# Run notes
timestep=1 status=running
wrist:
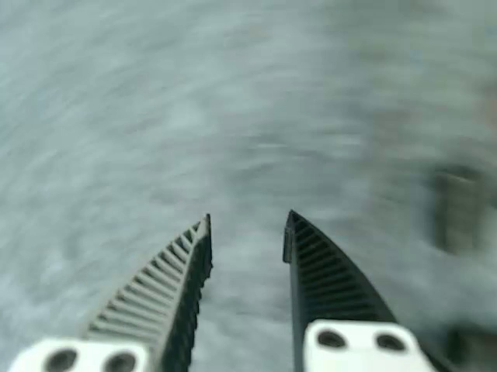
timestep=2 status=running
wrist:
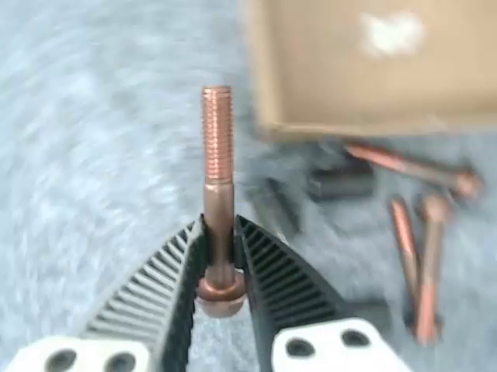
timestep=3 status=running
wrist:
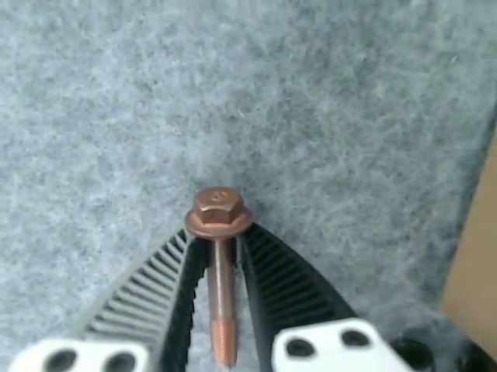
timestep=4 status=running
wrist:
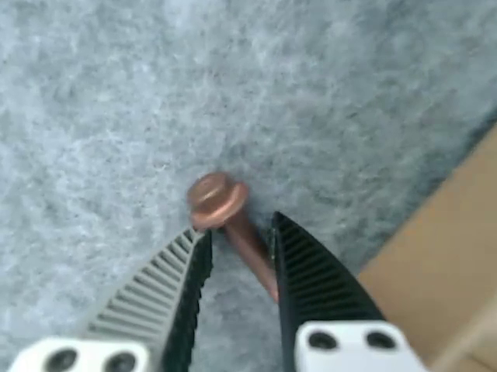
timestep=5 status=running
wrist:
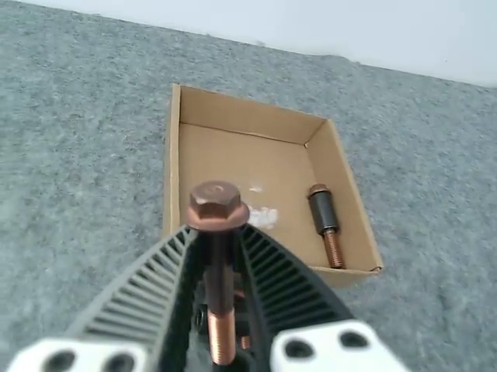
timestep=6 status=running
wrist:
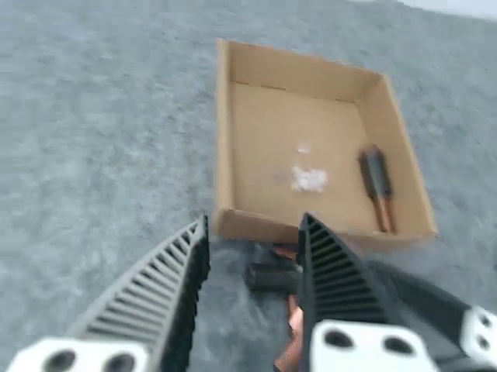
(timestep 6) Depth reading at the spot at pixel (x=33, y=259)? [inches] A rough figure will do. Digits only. 8
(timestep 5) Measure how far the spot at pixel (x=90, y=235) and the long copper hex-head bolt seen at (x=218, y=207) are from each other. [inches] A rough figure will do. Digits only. 7
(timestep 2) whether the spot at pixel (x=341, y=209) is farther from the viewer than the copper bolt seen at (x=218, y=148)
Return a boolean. true
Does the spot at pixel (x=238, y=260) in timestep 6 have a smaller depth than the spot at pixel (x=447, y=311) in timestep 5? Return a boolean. true
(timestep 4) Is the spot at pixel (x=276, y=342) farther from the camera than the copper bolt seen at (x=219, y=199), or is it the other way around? spot at pixel (x=276, y=342)
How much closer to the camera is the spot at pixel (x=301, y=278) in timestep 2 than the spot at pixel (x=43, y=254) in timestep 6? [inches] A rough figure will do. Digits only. 4
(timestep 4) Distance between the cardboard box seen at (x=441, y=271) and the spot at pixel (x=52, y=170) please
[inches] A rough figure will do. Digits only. 5
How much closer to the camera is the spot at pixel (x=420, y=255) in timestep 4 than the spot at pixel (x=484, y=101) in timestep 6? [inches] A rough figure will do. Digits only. 11
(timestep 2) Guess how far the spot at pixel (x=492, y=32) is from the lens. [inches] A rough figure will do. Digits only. 7
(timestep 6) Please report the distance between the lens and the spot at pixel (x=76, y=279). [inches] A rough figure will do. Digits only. 8
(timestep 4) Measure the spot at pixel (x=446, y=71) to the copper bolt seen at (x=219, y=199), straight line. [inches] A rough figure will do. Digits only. 3
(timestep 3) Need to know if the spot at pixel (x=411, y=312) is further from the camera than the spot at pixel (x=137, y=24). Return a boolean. true
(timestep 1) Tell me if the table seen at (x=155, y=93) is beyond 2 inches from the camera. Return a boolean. true
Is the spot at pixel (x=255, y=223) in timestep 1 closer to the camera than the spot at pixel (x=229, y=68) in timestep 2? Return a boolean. true
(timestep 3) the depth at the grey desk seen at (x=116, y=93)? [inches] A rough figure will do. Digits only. 4
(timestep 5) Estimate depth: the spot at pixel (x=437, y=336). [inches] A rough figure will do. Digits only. 12
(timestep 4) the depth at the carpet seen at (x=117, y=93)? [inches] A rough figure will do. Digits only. 4
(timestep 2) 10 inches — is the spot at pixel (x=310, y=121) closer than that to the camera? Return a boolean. true
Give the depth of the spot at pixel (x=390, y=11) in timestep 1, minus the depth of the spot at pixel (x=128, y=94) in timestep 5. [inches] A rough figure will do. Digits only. -8
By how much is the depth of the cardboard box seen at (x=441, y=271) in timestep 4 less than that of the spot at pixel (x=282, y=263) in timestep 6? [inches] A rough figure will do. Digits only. 5
